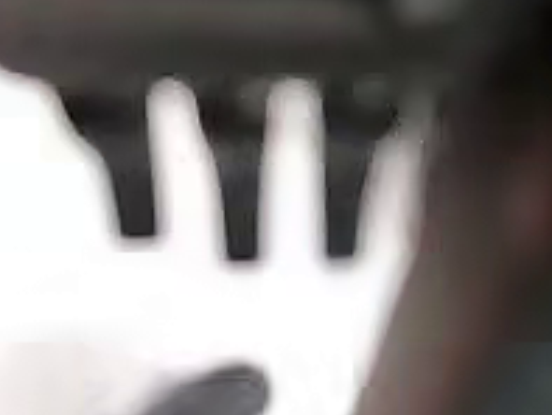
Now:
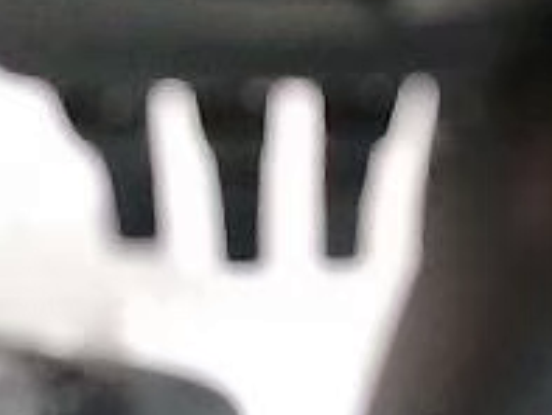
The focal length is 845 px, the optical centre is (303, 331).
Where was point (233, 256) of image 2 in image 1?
on the gripper
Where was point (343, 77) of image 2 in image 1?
on the gripper
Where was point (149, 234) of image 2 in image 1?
on the gripper
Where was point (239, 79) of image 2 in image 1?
on the gripper
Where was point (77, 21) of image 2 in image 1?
on the gripper
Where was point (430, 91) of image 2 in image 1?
on the gripper
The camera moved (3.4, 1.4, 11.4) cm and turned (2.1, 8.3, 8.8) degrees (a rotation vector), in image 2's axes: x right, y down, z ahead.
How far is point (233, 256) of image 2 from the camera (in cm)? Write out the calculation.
In image 1: it moves with the camera, so can't triangulate
Depth ≈ 16.4 cm
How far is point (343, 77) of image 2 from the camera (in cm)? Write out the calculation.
In image 1: it moves with the camera, so can't triangulate
Depth ≈ 6.2 cm
